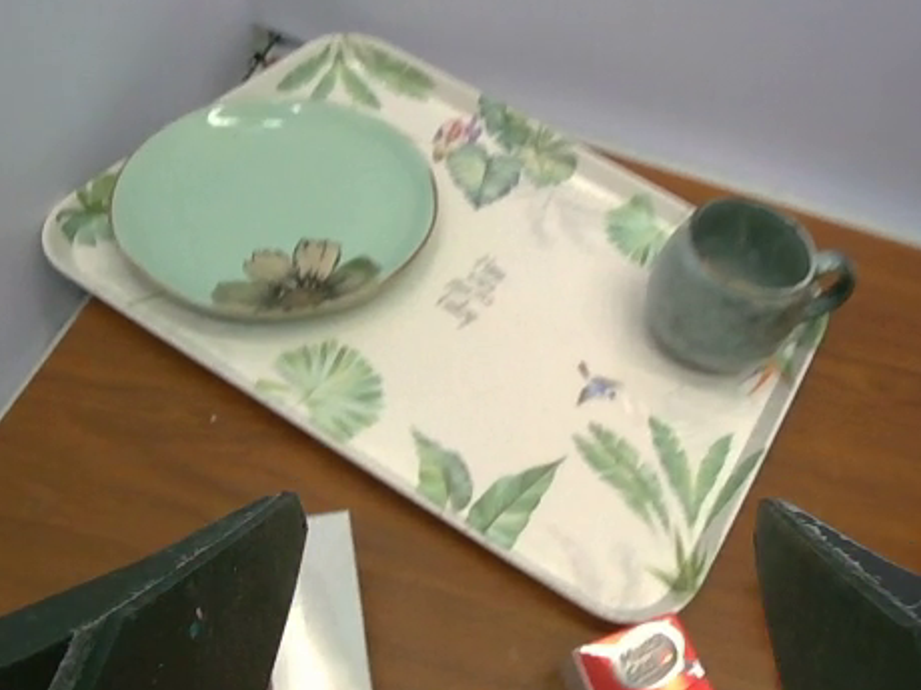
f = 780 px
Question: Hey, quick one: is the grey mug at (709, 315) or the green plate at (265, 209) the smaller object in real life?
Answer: The grey mug

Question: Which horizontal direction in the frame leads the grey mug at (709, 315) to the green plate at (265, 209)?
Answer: Left

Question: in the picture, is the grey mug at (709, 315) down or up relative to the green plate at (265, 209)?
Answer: Down

